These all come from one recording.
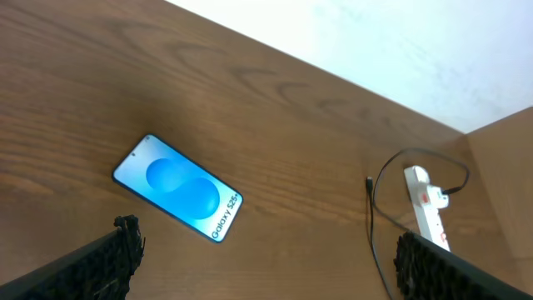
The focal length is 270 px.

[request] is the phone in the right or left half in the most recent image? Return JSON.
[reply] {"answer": "left"}
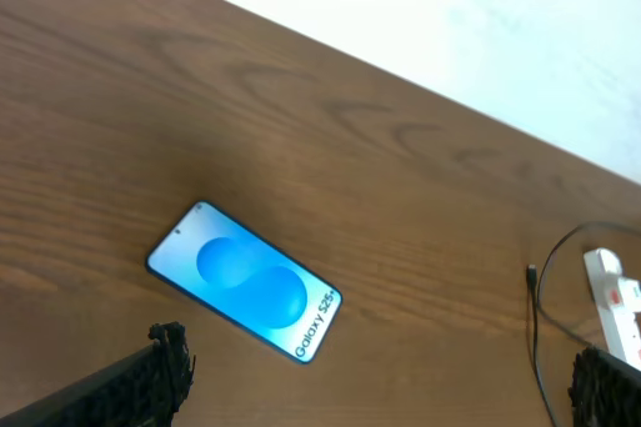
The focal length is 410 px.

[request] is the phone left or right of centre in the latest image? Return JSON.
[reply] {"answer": "left"}
